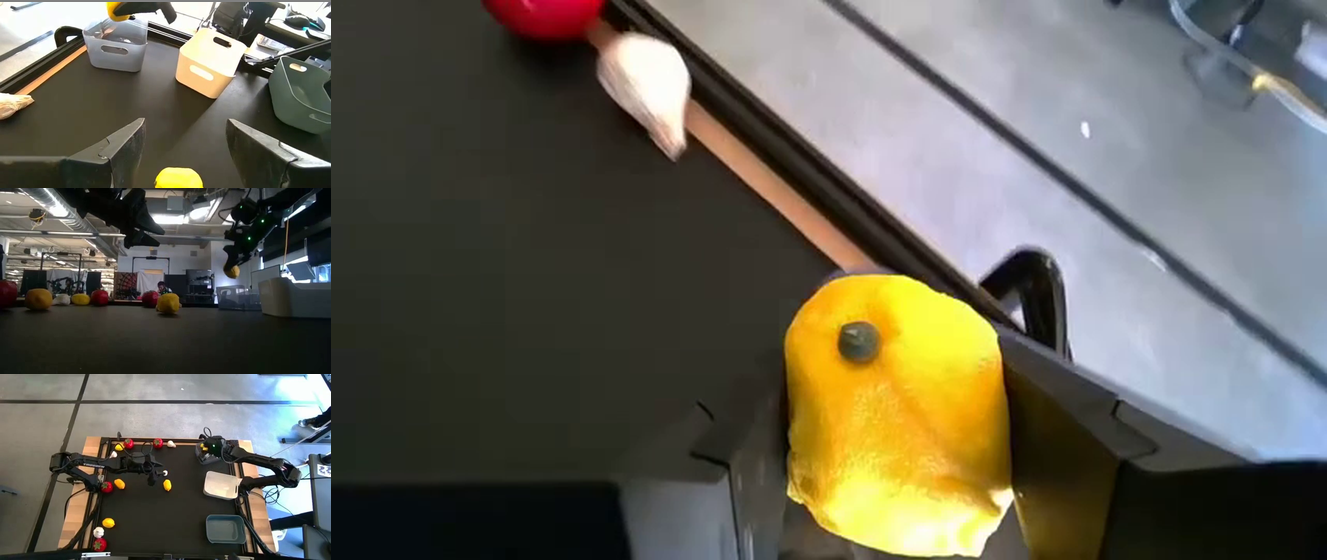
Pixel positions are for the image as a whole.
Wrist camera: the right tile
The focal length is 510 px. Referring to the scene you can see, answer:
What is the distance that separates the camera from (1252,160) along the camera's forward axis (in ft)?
6.174

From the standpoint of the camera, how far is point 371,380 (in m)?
0.211

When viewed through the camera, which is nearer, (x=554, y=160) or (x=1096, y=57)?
(x=554, y=160)

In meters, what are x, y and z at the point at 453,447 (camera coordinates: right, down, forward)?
(-0.155, 0.071, 0.207)

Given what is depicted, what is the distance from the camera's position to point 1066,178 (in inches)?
63.93

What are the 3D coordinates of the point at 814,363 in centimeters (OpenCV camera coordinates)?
(-0.2, 1.5, 8.9)

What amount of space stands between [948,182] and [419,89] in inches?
54.23

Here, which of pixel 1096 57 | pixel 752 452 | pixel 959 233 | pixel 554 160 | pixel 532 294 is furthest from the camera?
pixel 1096 57

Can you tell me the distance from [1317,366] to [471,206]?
2.080 metres

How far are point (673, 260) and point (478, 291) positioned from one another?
0.091 meters

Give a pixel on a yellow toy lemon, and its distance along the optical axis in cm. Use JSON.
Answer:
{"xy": [894, 411], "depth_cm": 8.3}

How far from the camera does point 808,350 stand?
0.091 m

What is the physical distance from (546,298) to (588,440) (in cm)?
7.4

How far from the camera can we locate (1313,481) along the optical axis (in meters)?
0.038

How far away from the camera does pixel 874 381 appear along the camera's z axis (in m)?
0.084

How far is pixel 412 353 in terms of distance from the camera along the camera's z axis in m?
0.219

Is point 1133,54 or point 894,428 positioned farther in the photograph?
point 1133,54

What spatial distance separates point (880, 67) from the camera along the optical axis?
65.75 inches
